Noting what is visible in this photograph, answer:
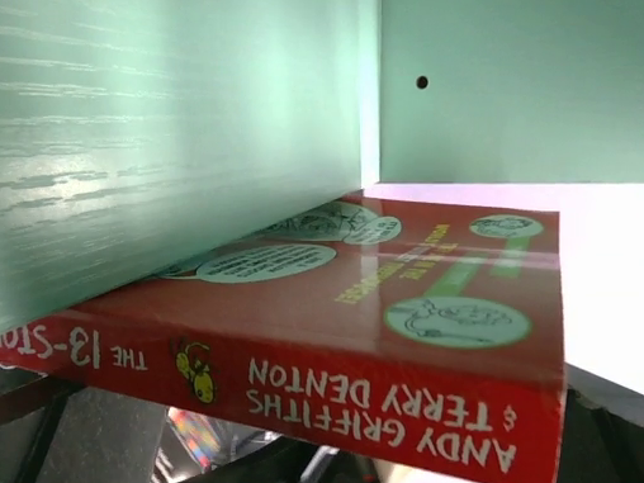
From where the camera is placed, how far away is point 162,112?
110 millimetres

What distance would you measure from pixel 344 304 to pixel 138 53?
0.215ft

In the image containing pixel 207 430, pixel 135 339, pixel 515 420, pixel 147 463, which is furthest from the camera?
pixel 207 430

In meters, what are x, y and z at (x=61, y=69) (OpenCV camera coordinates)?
(-0.044, -0.029, 0.086)

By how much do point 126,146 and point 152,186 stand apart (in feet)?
0.035

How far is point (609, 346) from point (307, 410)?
0.663 m

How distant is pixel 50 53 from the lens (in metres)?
0.084

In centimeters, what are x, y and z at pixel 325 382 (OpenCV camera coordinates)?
(0.1, 2.1, 7.3)

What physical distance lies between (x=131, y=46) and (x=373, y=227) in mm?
91

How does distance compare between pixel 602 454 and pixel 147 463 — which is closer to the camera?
pixel 602 454

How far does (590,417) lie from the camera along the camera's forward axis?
7.5cm

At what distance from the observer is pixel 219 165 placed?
0.426 feet

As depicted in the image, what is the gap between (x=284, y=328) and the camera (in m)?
0.080

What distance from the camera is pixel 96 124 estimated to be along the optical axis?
0.094 metres

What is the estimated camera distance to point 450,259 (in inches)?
4.74

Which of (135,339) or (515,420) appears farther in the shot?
(135,339)

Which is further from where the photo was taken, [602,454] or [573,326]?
[573,326]

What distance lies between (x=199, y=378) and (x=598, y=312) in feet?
2.116

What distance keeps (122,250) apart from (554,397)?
3.28 inches

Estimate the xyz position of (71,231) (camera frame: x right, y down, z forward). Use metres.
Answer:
(-0.045, -0.002, 0.091)

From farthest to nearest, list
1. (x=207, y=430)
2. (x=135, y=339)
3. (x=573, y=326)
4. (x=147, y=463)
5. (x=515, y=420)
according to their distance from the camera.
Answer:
(x=573, y=326) → (x=207, y=430) → (x=147, y=463) → (x=135, y=339) → (x=515, y=420)

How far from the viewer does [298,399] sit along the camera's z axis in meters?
0.075

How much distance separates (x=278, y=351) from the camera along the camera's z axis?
0.075 m
